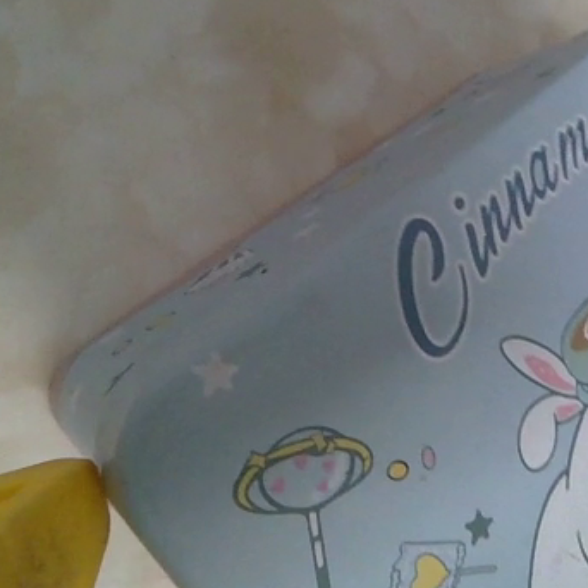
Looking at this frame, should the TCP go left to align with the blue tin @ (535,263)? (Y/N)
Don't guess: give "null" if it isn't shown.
N
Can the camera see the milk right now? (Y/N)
N
